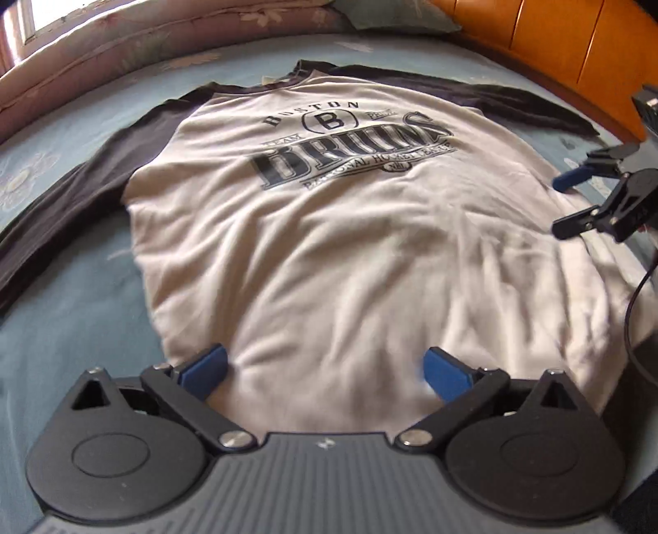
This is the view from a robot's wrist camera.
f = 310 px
Q1. Find out if the blue bedsheet at column 74, row 312 is farther than 10 cm from the camera
A1. yes

Q2. From where the camera is, is the surface at column 382, row 330 the more distant one compared to the surface at column 417, row 187?
A2. no

Q3. Camera-to-white long-sleeved shirt at column 329, row 230 range?
A3. 20.1 cm

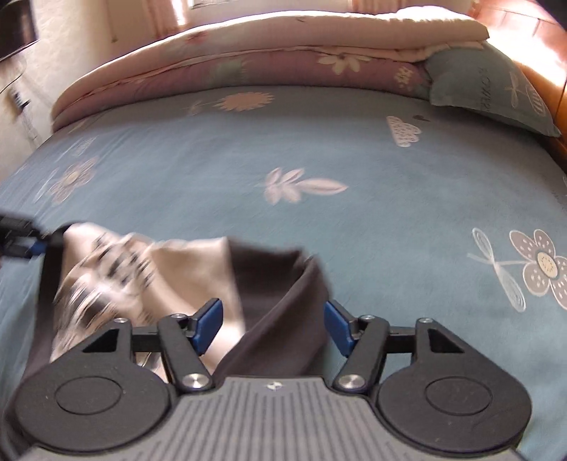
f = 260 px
Q4. Find out if the surface at column 434, row 331 is farther than 4.6 cm from the camera
A4. yes

Q5. From where the camera is, is the surface at column 188, row 125 the more distant one compared to the blue-green bedsheet at column 319, row 159?
A5. yes

Q6. Camera-to-surface at column 434, row 160 range?
A6. 38.1 cm

